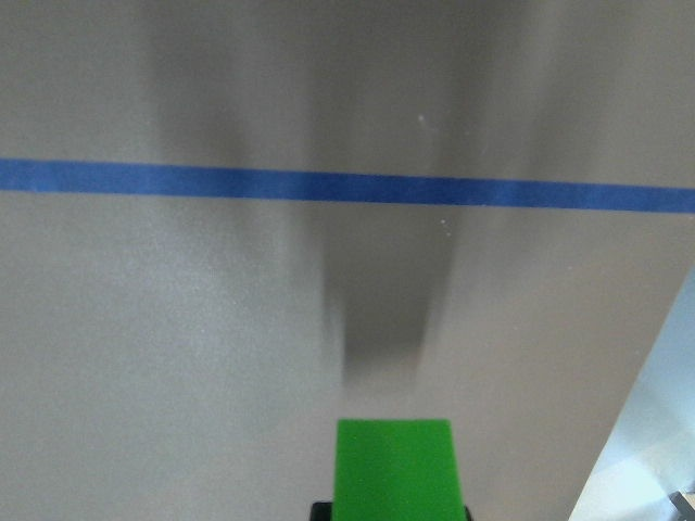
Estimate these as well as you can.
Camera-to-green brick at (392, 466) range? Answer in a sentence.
The distance from the camera to the green brick at (392, 466) is 0.13 m.

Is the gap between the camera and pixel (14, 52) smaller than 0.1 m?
No.

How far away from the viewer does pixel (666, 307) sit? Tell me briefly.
The distance between the lens and pixel (666, 307) is 0.22 m.

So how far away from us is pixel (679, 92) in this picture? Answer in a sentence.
Seen from the camera, pixel (679, 92) lies at a depth of 0.17 m.

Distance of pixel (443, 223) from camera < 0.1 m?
No.

